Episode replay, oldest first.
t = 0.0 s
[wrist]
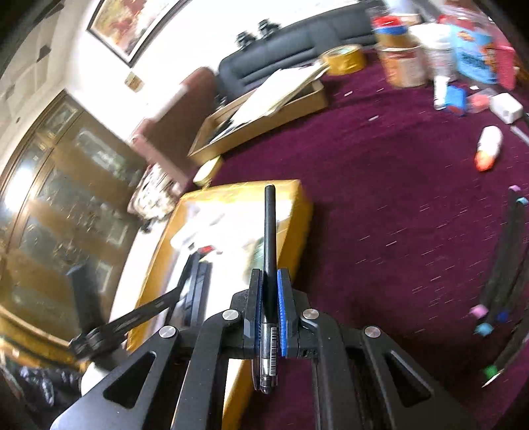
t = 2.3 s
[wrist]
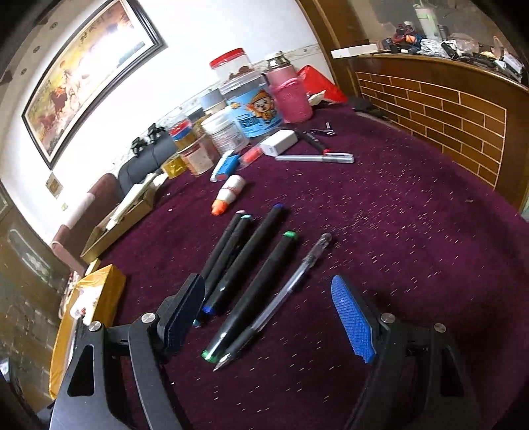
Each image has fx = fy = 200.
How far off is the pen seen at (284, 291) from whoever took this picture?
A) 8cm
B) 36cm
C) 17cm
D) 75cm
C
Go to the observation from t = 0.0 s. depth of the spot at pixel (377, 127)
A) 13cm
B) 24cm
B
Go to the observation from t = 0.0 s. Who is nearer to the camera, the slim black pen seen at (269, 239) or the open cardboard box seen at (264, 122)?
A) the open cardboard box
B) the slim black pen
B
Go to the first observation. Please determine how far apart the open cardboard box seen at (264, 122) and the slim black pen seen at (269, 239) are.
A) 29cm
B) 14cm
A
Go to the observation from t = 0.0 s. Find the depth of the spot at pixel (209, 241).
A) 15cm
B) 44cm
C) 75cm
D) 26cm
D
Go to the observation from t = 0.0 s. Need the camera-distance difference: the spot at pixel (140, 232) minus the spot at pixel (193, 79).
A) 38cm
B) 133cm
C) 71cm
B
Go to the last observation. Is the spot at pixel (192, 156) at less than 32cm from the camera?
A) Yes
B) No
B
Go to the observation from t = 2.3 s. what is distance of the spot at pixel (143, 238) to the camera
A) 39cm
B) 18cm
A
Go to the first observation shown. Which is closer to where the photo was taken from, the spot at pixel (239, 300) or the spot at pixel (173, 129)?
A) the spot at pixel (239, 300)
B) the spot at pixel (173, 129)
A
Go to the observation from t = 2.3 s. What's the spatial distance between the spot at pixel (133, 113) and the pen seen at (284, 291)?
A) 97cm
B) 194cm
B
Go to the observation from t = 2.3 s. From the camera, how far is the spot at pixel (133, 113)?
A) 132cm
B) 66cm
A
